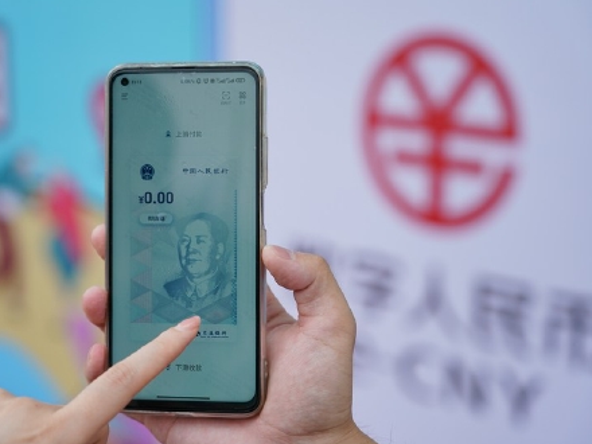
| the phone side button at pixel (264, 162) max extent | 24 mm. |
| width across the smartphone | 70 mm. |
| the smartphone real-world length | 159 mm. |
